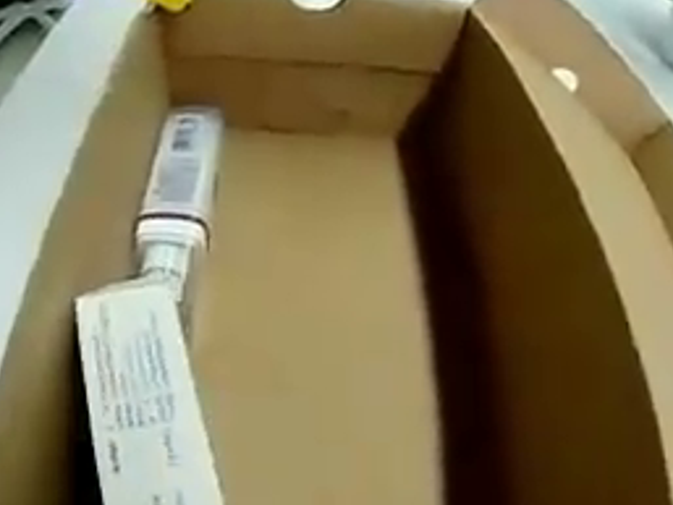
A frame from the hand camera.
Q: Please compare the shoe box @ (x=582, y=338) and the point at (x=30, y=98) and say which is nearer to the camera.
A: The shoe box @ (x=582, y=338)
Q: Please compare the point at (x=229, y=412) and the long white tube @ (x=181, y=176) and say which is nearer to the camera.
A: The point at (x=229, y=412)
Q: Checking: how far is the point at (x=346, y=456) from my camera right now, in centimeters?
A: About 18.4 centimeters
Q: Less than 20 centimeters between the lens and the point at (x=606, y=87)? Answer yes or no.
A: No
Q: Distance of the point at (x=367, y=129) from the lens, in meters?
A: About 0.300 meters
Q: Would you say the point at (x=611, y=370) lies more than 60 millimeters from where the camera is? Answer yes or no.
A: Yes
